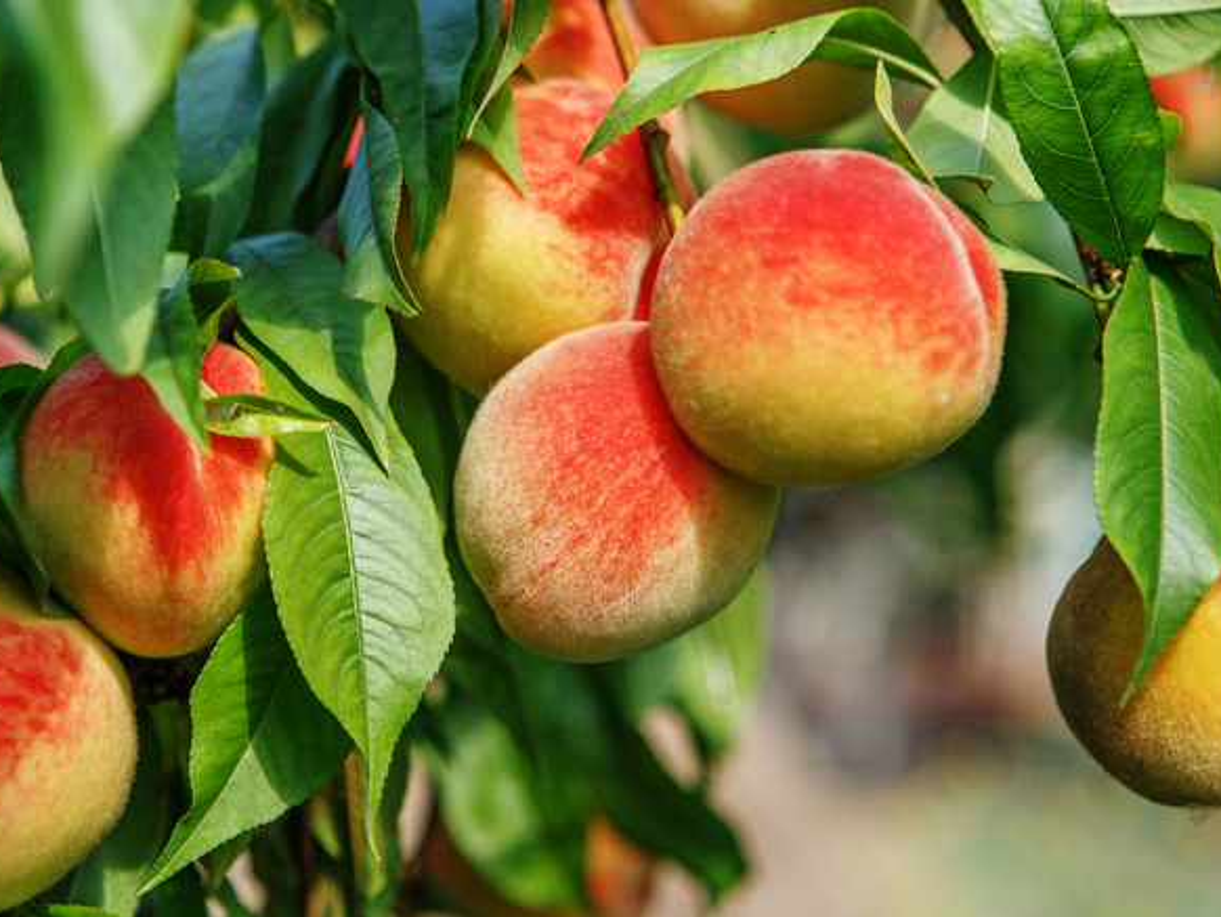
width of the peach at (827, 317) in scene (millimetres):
69
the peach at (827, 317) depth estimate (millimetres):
429
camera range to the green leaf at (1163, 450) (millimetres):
433
